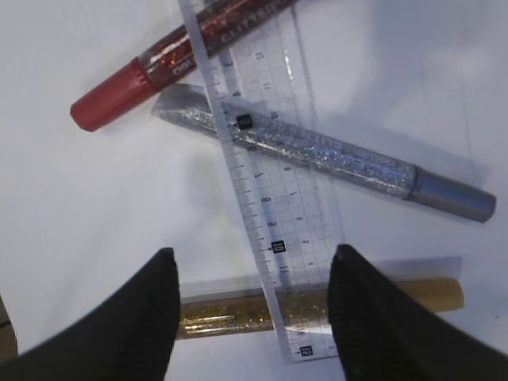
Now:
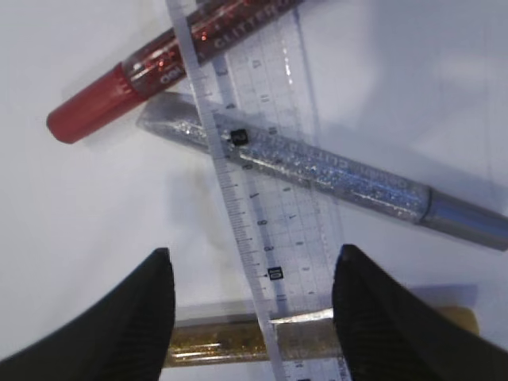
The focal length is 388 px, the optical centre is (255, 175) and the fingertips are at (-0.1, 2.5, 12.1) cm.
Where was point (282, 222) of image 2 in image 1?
[284, 199]
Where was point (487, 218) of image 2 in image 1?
[469, 193]
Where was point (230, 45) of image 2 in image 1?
[235, 40]
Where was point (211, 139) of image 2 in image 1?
[219, 124]
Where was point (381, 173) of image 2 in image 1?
[371, 153]
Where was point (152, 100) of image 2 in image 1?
[165, 91]
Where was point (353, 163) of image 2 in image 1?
[346, 144]
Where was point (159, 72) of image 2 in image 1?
[172, 65]
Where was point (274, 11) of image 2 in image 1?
[273, 9]
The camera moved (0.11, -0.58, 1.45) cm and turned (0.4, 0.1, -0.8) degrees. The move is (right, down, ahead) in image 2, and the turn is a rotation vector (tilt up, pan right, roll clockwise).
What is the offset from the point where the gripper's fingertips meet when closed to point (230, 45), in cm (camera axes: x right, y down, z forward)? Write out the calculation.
In image 1: (235, 40)
Lens distortion: small
Without the rotation = (235, 40) rotated by (-0.4, -0.1, 0.8) degrees = (236, 43)
Parallax in x = 236 - 230 = 6 px, too small to triangulate
Estimated depth ≈ 12.0 cm
Right of the camera = (x - centre x) × depth / focal length = (230 - 255) × 12.0 / 388 = -0.8 cm
Down from the camera = (y - centre y) × depth / focal length = (45 - 175) × 12.0 / 388 = -4.0 cm
From the fingertips = (right, down, depth) - fingertips = (-0.8, -4.0, 12.0) - (-0.1, 2.5, 12.1) = (-0.7, -6.5, -0.1) cm
Between the fingers? no
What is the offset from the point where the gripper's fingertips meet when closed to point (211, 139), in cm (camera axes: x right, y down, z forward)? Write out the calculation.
In image 1: (219, 124)
Lens distortion: small
Without the rotation = (219, 124) rotated by (-0.4, -0.1, 0.8) degrees = (219, 126)
Parallax in y = 126 - 139 = -13 px
Pixels from centre = 126 - 175 = -49 px
Depth = (focal length × move down - pixels from centre × move ahead) / parallax = (388 × (-0.58) - (-49) × 1.45) / (-13) = (-225.04 - (-71.05)) / (-13) = -153.99 / (-13) = 11.8 cm
Right of the camera = (x - centre x) × depth / focal length = (211 - 255) × 11.8 / 388 = -1.3 cm
Down from the camera = (y - centre y) × depth / focal length = (139 - 175) × 11.8 / 388 = -1.1 cm
From the fingertips = (right, down, depth) - fingertips = (-1.3, -1.1, 11.8) - (-0.1, 2.5, 12.1) = (-1.2, -3.6, -0.3) cm
Between the fingers? no
